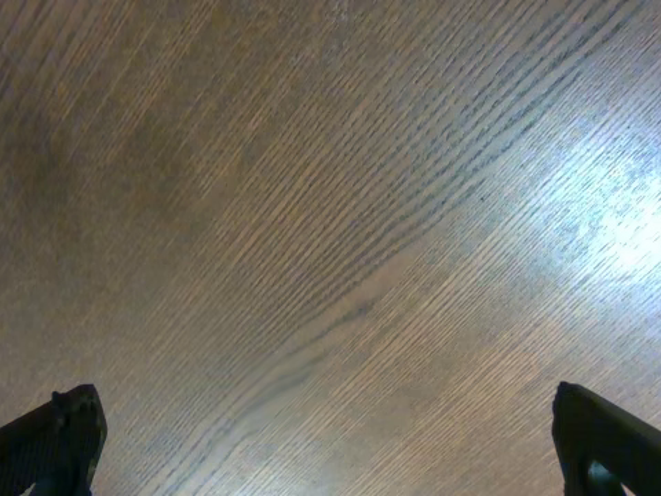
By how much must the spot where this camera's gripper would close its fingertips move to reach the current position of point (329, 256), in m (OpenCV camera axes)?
(0.002, -0.030, 0.117)

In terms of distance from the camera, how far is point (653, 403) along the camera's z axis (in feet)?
0.830

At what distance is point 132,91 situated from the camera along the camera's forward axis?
18.2 cm

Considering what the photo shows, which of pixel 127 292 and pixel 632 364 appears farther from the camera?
pixel 632 364

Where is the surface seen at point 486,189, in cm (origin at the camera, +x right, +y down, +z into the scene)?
(7.1, -2.7, 20.6)

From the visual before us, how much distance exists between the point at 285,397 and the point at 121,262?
0.355 feet

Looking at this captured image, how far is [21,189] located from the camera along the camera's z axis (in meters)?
0.193

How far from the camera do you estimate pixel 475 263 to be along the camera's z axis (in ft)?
0.715

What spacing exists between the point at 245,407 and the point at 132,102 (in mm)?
160

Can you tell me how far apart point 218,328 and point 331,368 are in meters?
0.062

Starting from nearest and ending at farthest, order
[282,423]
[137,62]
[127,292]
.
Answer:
[137,62], [127,292], [282,423]

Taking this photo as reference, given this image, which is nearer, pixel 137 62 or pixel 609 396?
pixel 137 62

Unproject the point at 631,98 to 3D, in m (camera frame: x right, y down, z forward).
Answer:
(0.131, -0.065, 0.196)

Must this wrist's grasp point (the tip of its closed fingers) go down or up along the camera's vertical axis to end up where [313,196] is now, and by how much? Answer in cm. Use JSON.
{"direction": "up", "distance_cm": 5.8}

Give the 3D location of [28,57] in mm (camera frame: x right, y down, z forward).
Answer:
(-122, -77, 176)

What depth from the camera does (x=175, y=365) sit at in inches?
8.92

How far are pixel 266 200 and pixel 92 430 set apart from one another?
0.126m

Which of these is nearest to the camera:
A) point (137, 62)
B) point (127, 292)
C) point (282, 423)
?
point (137, 62)

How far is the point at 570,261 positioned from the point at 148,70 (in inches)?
8.33

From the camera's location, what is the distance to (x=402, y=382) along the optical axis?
238 millimetres

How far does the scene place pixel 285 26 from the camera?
0.584ft

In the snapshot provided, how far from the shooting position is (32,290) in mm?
208

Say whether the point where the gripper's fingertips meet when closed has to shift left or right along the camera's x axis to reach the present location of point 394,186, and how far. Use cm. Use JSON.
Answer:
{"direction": "right", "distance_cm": 3.2}

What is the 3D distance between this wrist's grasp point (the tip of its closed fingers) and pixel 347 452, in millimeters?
177

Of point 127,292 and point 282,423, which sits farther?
point 282,423

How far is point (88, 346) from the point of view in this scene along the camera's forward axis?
220 mm

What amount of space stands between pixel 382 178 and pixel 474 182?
0.042 meters
